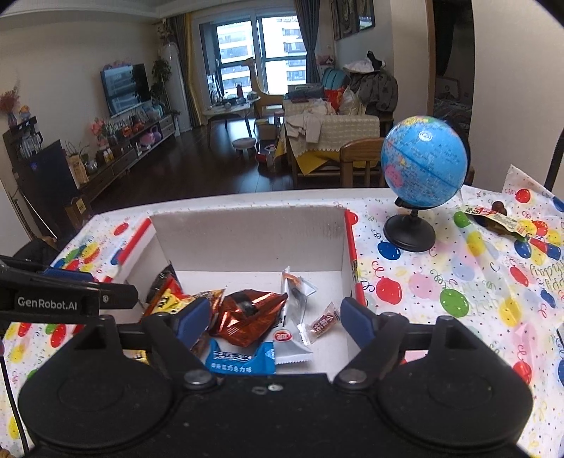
### gripper aperture needed for the brown foil packet @ [247, 312]? Measure in cm. Roughly is fine.
6 cm.

### Tell me the distance between the blue globe @ [423, 155] and the brown foil packet @ [247, 312]. Measure in cm. Roughly is fine.
29 cm.

